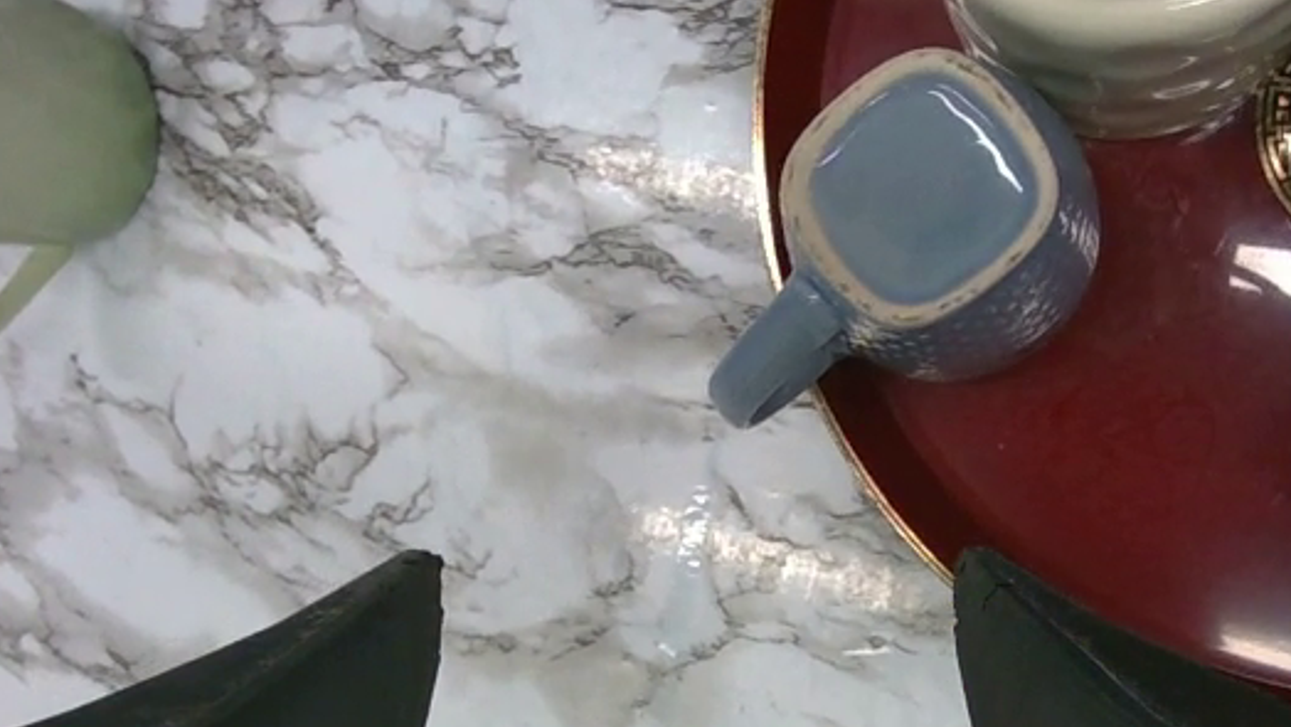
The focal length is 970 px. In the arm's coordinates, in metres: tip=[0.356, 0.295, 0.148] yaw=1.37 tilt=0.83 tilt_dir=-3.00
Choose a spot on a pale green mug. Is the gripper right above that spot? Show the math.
Pale green mug: at (45, 92)
Going straight down, the gripper lands at: (852, 486)
Gap right in the picture ≈ -0.251 m
Gap up in the picture ≈ 0.118 m
Picture right, in the arm's axes = (cos(yaw), sin(yaw)) = (cos(1.37), sin(1.37)) = (0.199, 0.980)
Picture up, in the arm's axes = (-sin(yaw), cos(yaw)) = (-0.980, 0.199)
Move = gap right · picture right + gap up · picture up = -0.251 · (0.199, 0.980) + 0.118 · (-0.980, 0.199) = (-0.166, -0.222) m
New position = tip + move = (0.356, 0.295) + (-0.166, -0.222) = (0.190, 0.073) m
Distance to move = √((-0.166)² + (-0.222)²) = 0.277 m
Lined up (within 0.02 m)? 0.277 ≥ 0.02, so no
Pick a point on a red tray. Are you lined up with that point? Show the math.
Red tray: at (1166, 467)
Going straight down, the gripper lands at: (852, 486)
Gap right in the picture ≈ 0.075 m
Gap up in the picture ≈ 0.004 m
Picture right, in the arm's axes = (cos(yaw), sin(yaw)) = (cos(1.37), sin(1.37)) = (0.199, 0.980)
Picture up, in the arm's axes = (-sin(yaw), cos(yaw)) = (-0.980, 0.199)
Move = gap right · picture right + gap up · picture up = 0.075 · (0.199, 0.980) + 0.004 · (-0.980, 0.199) = (0.011, 0.074) m
New position = tip + move = (0.356, 0.295) + (0.011, 0.074) = (0.367, 0.369) m
Distance to move = √(0.011² + 0.074²) = 0.075 m
Lined up (within 0.02 m)? 0.075 ≥ 0.02, so no
